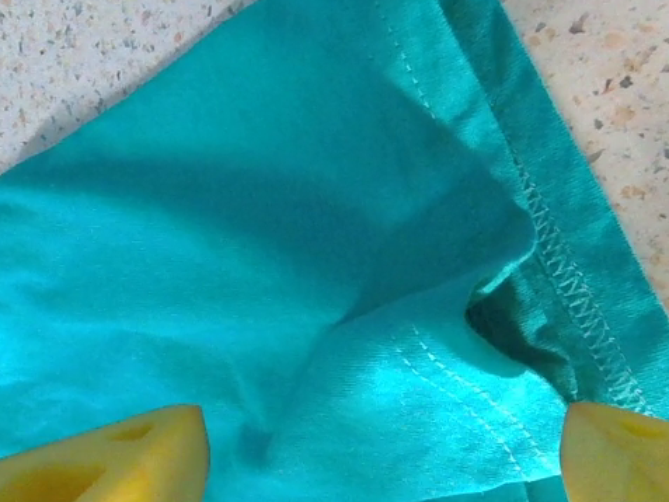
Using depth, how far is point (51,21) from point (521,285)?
About 17 cm.
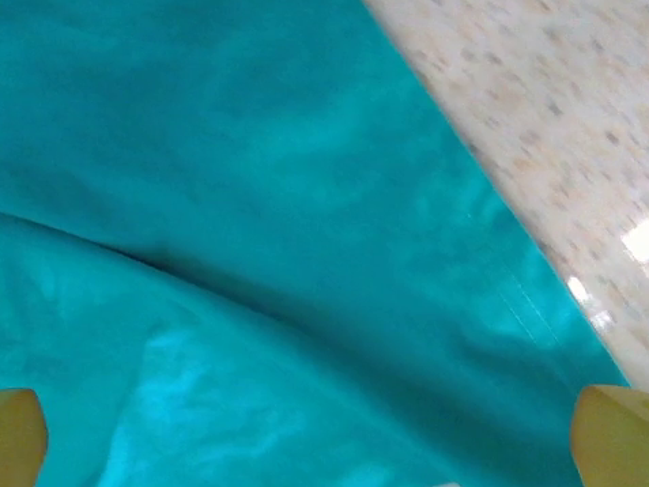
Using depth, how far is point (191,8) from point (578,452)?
About 17 cm.
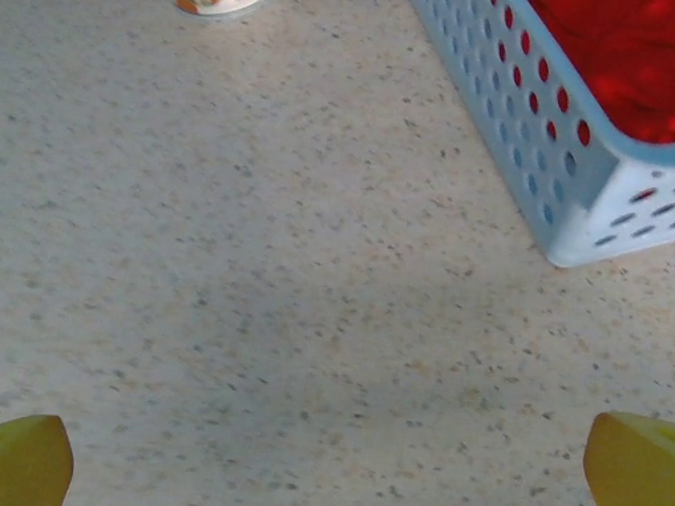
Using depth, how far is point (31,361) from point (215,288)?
About 8 cm.
